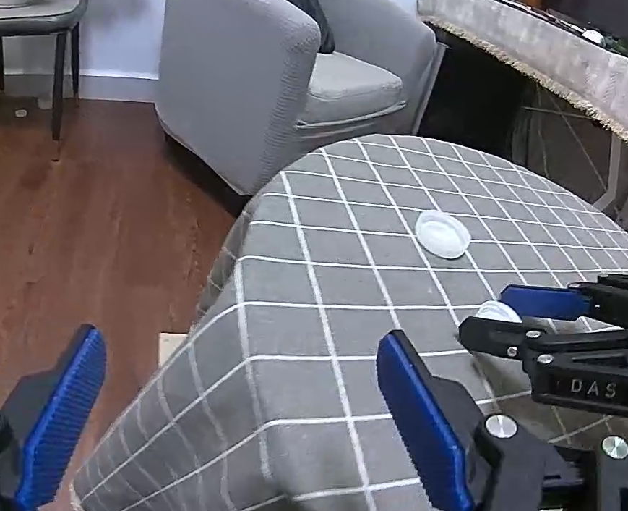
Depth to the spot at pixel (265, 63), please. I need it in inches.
32.9 inches
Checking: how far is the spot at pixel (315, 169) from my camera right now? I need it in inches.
13.1 inches
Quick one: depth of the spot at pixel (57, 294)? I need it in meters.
0.779 meters
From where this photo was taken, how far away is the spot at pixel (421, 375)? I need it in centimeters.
10.1 centimeters
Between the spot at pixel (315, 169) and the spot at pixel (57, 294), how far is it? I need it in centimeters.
69.3 centimeters
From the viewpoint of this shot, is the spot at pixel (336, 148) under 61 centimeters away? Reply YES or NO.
YES
